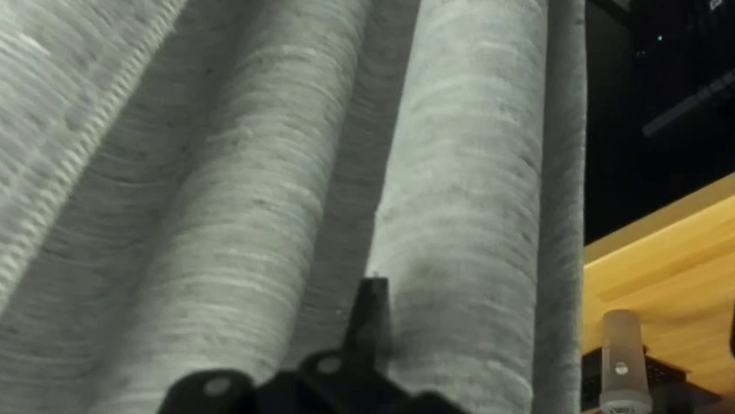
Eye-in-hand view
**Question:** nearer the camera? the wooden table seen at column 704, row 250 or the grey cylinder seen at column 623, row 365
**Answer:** wooden table

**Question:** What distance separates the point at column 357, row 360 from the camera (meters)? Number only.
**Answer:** 0.118

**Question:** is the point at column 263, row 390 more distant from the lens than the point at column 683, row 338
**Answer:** no

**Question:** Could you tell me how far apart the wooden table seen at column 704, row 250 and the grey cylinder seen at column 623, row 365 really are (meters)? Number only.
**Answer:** 0.315

